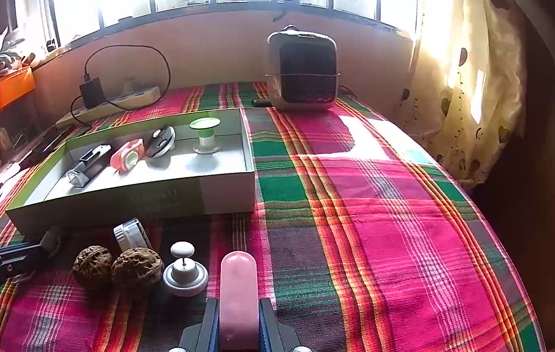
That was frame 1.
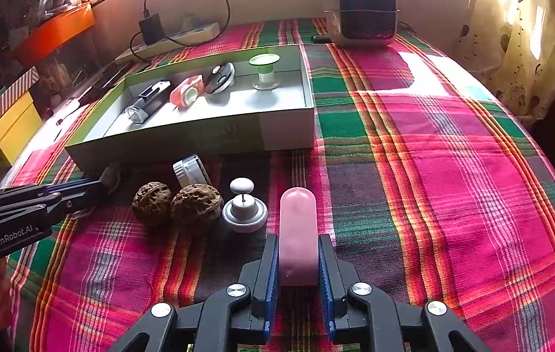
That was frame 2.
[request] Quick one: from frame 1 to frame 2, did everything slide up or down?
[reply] Up
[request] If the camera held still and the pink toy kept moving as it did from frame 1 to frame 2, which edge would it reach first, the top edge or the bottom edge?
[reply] The top edge
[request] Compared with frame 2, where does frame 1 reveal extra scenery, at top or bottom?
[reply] Top
